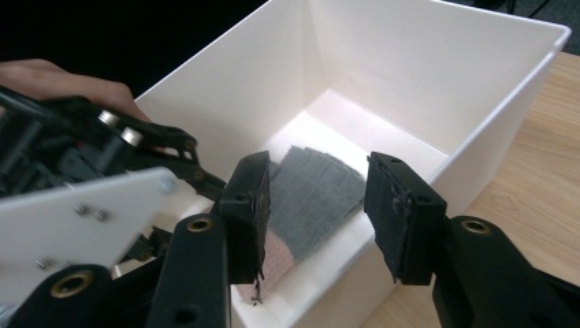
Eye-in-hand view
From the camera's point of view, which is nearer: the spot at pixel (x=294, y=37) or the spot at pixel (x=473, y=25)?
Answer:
The spot at pixel (x=473, y=25) sits closer.
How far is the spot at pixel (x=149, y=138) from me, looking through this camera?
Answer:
Looks like 16.2 centimeters.
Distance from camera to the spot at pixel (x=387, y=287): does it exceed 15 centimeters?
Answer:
yes
